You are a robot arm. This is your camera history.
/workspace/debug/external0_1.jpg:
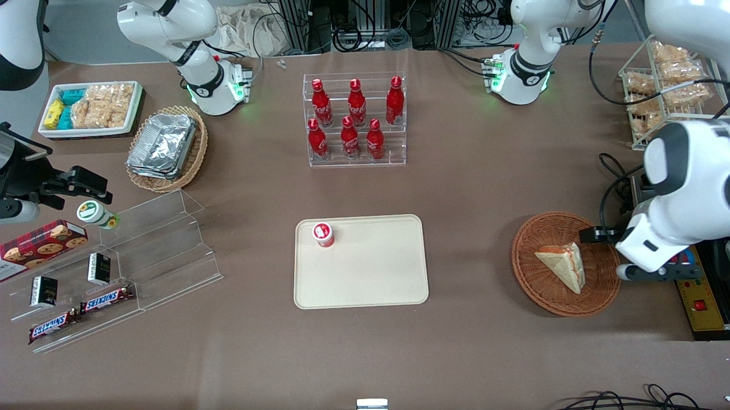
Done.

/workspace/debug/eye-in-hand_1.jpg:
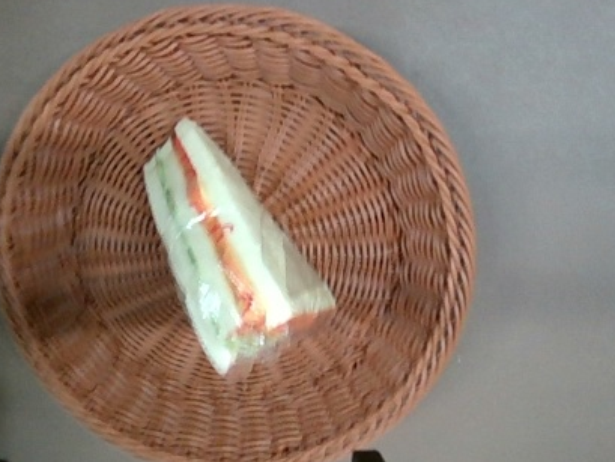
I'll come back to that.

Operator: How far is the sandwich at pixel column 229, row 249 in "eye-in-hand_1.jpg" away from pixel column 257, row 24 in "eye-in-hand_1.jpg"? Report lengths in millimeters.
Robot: 123 millimetres
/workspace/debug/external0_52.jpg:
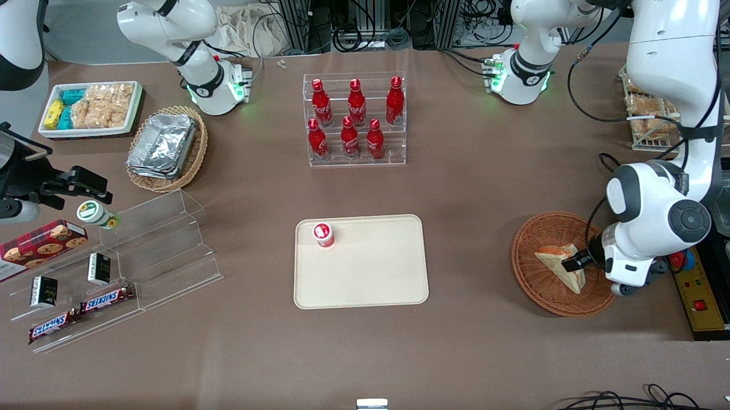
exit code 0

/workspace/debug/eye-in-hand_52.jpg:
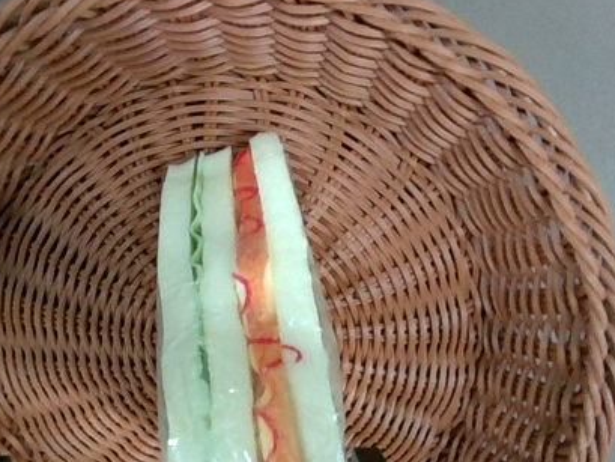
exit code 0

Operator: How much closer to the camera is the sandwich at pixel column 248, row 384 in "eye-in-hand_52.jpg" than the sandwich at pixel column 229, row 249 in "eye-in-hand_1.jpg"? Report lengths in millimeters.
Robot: 134 millimetres
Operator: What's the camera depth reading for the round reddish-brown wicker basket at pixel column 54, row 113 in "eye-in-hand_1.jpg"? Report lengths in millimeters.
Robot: 330 millimetres
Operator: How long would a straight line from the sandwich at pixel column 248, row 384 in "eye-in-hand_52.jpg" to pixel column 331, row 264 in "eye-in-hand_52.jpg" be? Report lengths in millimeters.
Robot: 95 millimetres
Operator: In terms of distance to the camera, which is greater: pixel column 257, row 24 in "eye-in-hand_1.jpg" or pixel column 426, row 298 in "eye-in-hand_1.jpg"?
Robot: pixel column 426, row 298 in "eye-in-hand_1.jpg"
